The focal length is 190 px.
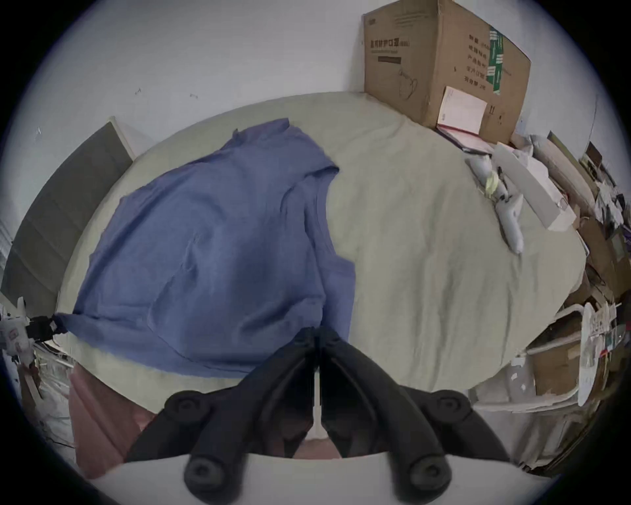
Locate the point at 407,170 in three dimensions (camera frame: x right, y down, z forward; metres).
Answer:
(0.165, -0.148, 0.289)

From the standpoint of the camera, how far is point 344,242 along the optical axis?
0.703 ft

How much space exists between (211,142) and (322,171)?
16.86 inches

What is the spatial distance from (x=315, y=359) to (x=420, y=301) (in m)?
0.138

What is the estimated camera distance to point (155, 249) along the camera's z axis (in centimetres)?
23.5

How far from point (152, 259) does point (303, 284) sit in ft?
0.820

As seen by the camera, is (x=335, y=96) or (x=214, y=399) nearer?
(x=214, y=399)

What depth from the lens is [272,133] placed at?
0.391m

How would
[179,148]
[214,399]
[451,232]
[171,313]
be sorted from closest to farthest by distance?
[214,399] → [171,313] → [451,232] → [179,148]

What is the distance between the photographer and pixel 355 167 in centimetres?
29.6

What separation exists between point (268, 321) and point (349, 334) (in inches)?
3.09

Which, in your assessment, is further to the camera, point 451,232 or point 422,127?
point 422,127

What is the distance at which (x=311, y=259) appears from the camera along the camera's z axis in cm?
20.0

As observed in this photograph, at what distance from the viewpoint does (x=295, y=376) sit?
0.066 meters

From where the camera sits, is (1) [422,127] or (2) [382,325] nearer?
(2) [382,325]

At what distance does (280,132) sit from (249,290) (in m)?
0.387

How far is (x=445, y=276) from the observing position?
0.592 feet

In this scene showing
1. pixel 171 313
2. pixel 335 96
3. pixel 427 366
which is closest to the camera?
pixel 427 366

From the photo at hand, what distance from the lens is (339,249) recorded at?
8.28 inches

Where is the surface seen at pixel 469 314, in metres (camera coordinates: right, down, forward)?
(0.170, 0.068, 0.153)

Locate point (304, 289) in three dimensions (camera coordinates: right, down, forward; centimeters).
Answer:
(-1.0, 3.6, 18.2)

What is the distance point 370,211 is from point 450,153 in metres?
0.336

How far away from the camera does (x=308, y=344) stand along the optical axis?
84 mm
